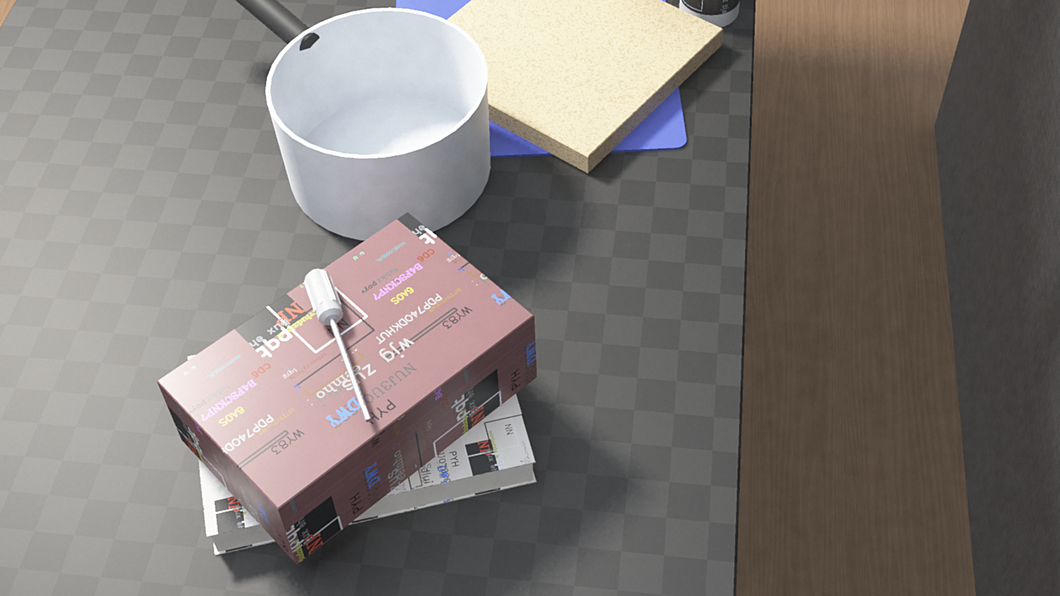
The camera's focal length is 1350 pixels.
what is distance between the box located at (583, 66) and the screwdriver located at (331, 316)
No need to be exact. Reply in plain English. Between the box located at (583, 66) and the screwdriver located at (331, 316), the distance is 386 mm.
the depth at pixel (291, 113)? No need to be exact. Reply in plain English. The distance between the camera and pixel (291, 113) comes out to 1088 mm.
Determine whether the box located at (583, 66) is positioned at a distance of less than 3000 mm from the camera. yes
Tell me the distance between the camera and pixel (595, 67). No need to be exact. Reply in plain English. Measured from the camera, pixel (595, 67) is 1145 mm away.
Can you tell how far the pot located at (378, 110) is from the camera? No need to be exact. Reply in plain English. The camera depth at the pot located at (378, 110) is 1143 mm.
